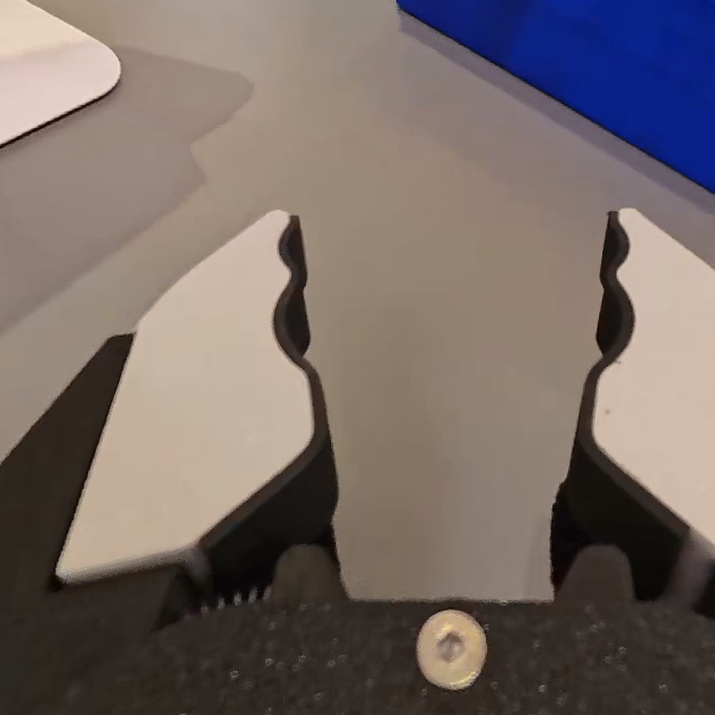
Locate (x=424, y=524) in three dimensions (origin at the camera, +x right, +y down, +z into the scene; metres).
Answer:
(0.024, 0.051, 0.195)

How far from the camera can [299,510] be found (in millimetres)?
77

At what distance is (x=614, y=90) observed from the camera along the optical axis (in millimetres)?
311

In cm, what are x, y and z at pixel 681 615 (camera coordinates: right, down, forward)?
(3.0, 2.3, 5.2)

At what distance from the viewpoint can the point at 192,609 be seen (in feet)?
0.237

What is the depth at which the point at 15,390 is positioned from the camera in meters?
0.197

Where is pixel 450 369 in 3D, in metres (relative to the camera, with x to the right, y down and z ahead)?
(0.039, 0.003, 0.225)

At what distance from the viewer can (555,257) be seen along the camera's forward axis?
26.7 centimetres

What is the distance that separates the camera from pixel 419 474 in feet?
0.664

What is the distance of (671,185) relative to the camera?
317 mm

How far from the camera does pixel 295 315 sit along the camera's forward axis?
10.4cm

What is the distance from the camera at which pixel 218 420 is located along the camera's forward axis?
8.2 centimetres
